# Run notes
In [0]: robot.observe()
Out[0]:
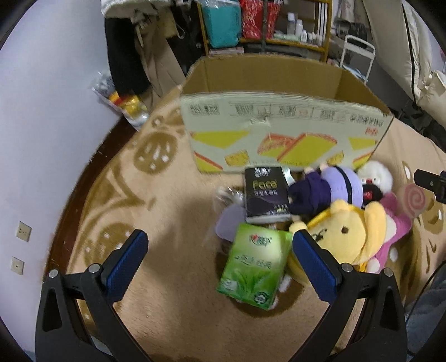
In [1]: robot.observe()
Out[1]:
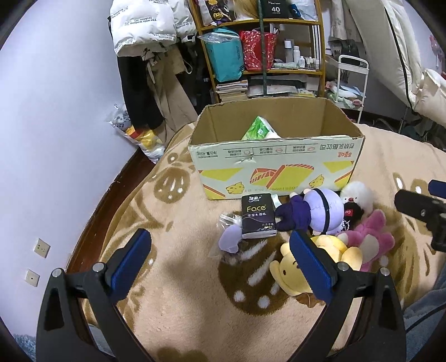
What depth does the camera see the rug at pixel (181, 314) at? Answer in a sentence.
Seen from the camera, the rug at pixel (181, 314) lies at a depth of 0.179 meters.

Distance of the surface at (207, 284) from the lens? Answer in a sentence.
The range from the camera to the surface at (207, 284) is 0.205 meters.

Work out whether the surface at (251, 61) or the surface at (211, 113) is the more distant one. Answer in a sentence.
When the surface at (251, 61) and the surface at (211, 113) are compared by camera distance, the farther is the surface at (251, 61).

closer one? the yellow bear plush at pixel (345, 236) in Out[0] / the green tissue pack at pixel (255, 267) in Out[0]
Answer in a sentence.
Between the green tissue pack at pixel (255, 267) in Out[0] and the yellow bear plush at pixel (345, 236) in Out[0], the nearer to the camera turns out to be the yellow bear plush.

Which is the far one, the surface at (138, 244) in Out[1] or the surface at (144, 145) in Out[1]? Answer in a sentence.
Of the surface at (138, 244) in Out[1] and the surface at (144, 145) in Out[1], the more distant from the viewpoint is the surface at (144, 145) in Out[1].

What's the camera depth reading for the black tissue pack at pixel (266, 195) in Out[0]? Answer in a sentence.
From the lens, the black tissue pack at pixel (266, 195) in Out[0] is about 0.178 meters away.

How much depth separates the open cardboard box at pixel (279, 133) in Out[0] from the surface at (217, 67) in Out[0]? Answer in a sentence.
With the open cardboard box at pixel (279, 133) in Out[0] set to zero depth, the surface at (217, 67) in Out[0] sits at 0.064 meters.

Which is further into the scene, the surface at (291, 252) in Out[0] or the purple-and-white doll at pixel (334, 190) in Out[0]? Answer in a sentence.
Looking at the surface at (291, 252) in Out[0] and the purple-and-white doll at pixel (334, 190) in Out[0], the one further back is the purple-and-white doll at pixel (334, 190) in Out[0].

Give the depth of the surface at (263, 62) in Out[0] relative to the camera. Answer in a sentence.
The surface at (263, 62) in Out[0] has a depth from the camera of 0.216 meters.

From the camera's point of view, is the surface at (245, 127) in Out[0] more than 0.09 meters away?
yes

